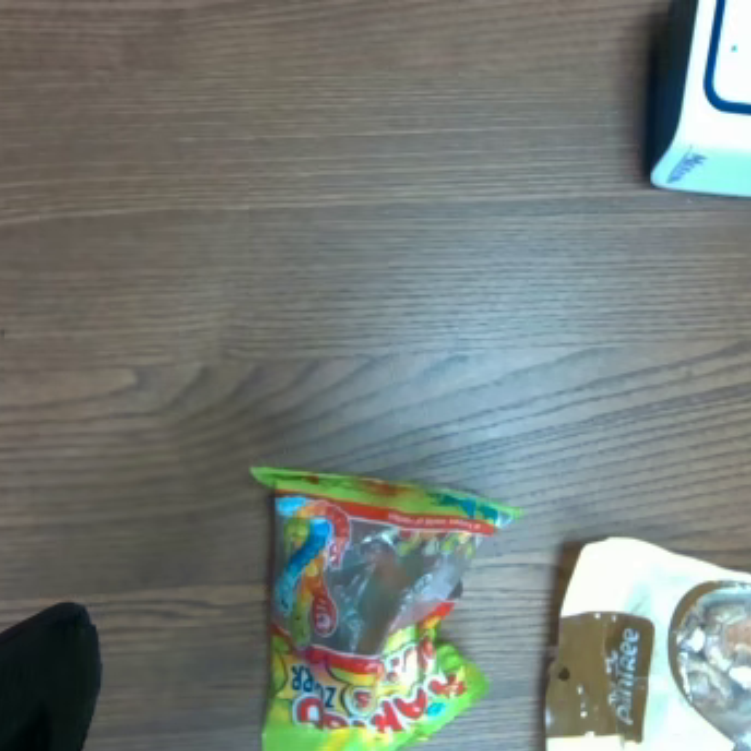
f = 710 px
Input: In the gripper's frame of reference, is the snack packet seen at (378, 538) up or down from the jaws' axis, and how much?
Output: 15.7 centimeters down.
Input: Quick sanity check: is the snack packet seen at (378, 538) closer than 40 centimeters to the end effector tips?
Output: Yes.
